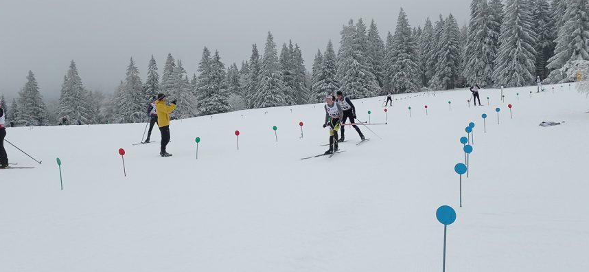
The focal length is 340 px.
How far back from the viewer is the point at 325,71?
59314 mm

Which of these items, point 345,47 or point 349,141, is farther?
point 345,47

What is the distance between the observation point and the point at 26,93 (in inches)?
2438

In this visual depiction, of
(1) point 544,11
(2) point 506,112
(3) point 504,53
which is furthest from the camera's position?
(1) point 544,11

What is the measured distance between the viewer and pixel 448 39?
5779cm

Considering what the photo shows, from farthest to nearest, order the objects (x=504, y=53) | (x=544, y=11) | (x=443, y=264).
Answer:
(x=544, y=11) > (x=504, y=53) > (x=443, y=264)

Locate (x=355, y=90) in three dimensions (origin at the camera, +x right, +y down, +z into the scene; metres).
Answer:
(9.84, -7.35, 55.16)

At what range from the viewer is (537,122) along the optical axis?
48.3ft

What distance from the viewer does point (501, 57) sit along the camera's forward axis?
4919 centimetres

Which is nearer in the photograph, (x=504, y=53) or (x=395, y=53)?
(x=504, y=53)

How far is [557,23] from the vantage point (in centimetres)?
5173

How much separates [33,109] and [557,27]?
3502 inches

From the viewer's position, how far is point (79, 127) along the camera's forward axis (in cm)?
2558

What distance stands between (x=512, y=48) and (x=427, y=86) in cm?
1896

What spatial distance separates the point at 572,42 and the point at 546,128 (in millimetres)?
43474

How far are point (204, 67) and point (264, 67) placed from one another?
10003 millimetres

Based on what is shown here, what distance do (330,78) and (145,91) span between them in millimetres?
31885

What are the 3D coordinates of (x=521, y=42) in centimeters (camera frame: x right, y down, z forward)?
(3128, -1295, 4771)

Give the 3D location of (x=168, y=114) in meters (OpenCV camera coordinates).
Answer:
(-5.01, -0.86, 13.56)

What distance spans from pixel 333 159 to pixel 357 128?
310cm

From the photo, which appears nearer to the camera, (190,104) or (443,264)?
(443,264)

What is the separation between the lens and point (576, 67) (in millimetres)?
14534

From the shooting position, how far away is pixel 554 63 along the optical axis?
1819 inches
